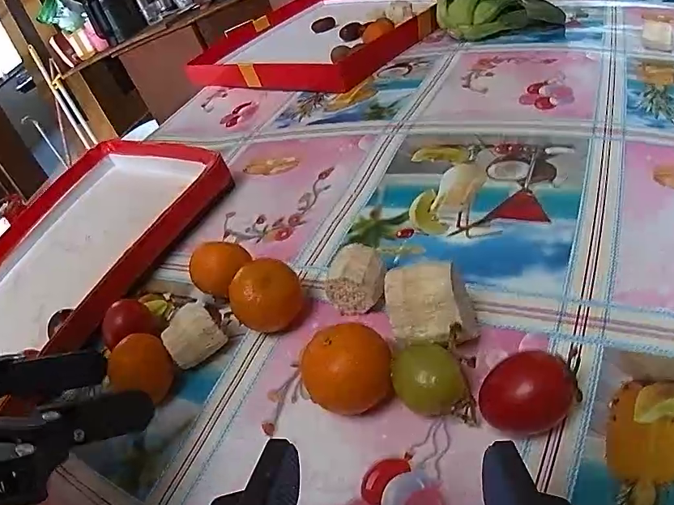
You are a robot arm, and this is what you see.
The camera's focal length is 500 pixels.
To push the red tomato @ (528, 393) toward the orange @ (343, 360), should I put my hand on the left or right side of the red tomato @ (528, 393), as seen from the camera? right
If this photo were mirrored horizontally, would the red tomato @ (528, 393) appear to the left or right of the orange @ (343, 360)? left
